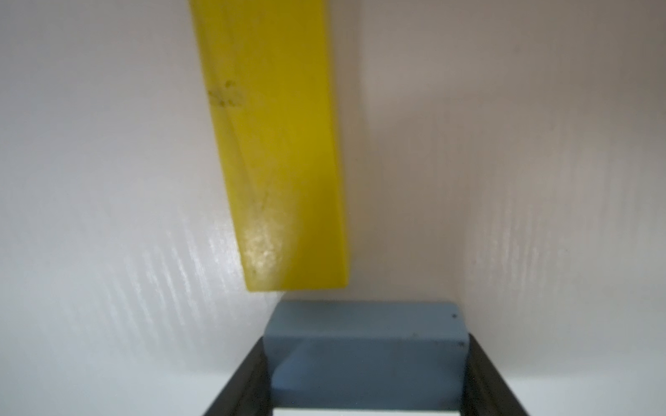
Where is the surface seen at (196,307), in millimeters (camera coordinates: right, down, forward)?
(-46, 31, 101)

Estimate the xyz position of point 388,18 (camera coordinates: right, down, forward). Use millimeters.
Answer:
(15, -46, 70)

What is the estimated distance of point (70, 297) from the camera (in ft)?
0.33

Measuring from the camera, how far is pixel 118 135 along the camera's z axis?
0.08 m

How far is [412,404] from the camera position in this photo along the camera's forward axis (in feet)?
0.27

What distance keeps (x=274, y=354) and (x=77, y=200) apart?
0.07 meters

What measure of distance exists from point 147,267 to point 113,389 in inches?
2.06

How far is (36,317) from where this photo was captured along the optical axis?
0.346 ft

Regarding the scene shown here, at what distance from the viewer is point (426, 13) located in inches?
2.69

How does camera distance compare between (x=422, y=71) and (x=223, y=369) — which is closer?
(x=422, y=71)

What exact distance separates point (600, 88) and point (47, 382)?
0.662 feet

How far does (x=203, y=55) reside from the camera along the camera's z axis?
0.07 meters

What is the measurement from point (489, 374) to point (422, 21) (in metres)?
0.09

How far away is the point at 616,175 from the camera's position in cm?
7.5

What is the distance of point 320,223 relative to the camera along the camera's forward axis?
7.8 centimetres

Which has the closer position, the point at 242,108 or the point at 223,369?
the point at 242,108

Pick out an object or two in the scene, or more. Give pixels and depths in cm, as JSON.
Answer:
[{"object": "long yellow bar", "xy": [273, 124], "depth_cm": 7.1}, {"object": "light blue block", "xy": [363, 353], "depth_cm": 8.1}]
